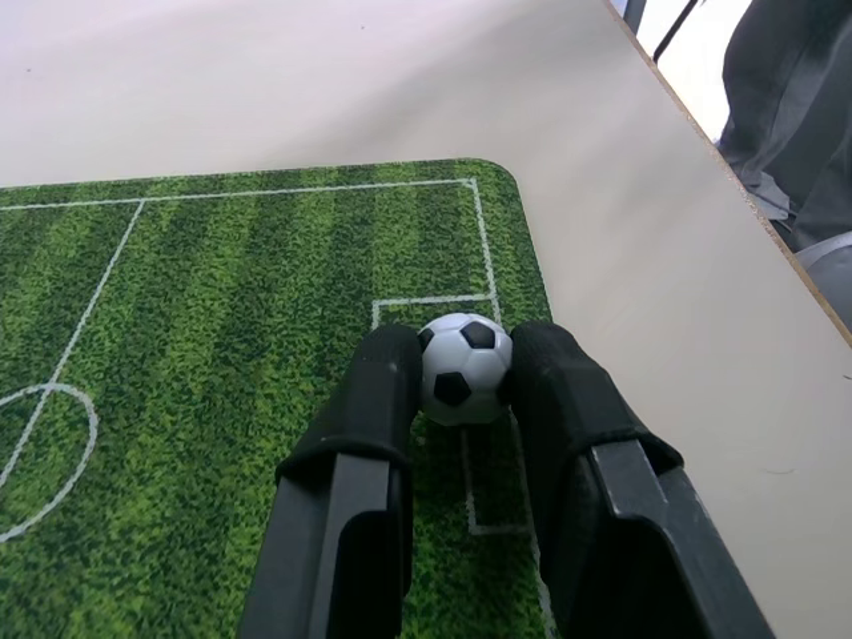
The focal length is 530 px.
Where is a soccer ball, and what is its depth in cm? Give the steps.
Location: (462, 369)
Edge pixels: (464, 312), (469, 424)
Span in pixels = sqrt((469 - 464)^2 + (424 - 312)^2) = 112 px
True span ≈ 2.1 cm
Depth = focal length * true span / span in pixels = 530 * 2.1 / 112 = 9.9 cm
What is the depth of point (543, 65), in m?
0.224
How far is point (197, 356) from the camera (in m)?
0.130
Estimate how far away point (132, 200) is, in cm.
17.7
